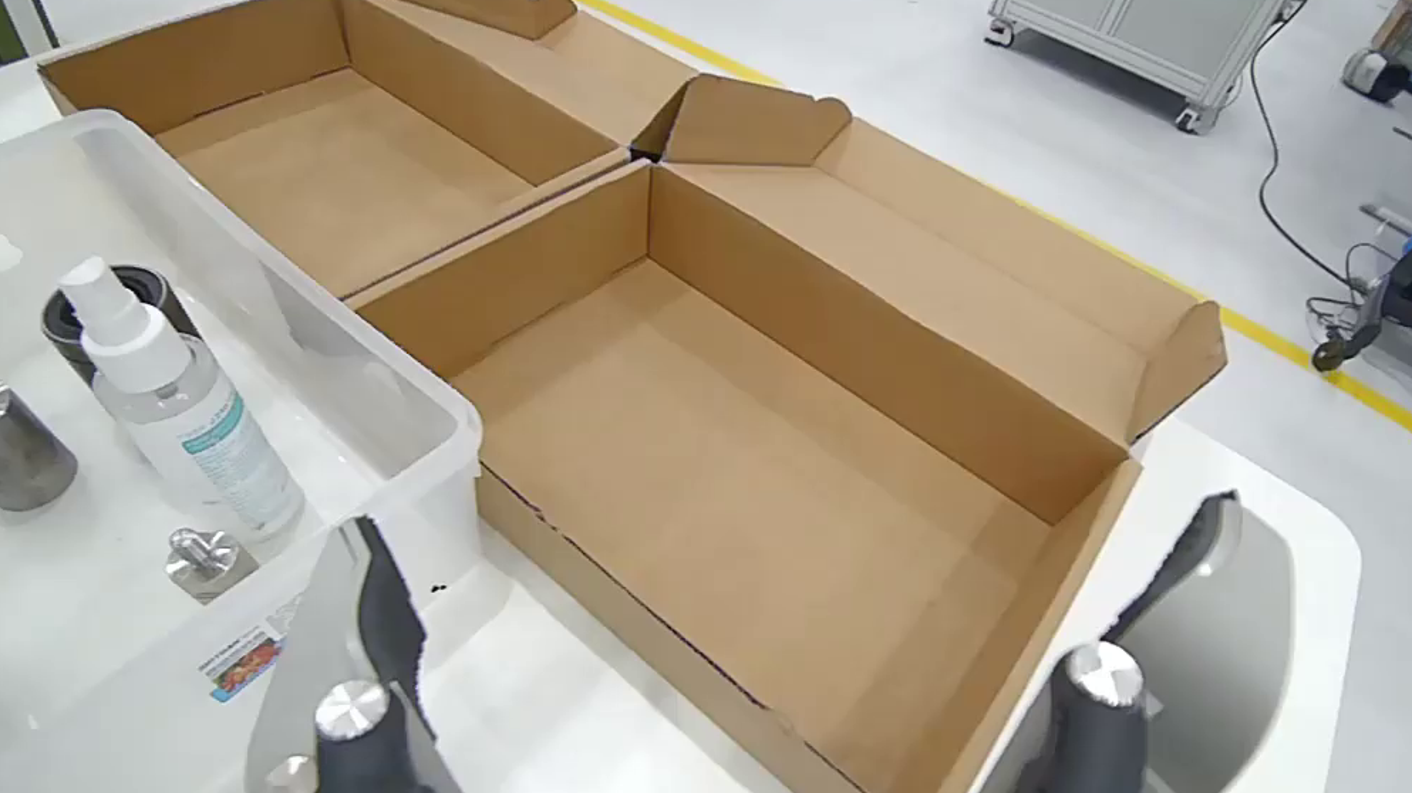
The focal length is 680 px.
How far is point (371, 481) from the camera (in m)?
0.337
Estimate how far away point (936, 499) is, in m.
0.382
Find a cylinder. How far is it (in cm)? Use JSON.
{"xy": [7, 472], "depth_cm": 28.1}
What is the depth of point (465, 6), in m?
0.592
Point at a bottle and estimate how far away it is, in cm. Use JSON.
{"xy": [159, 378], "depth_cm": 23.2}
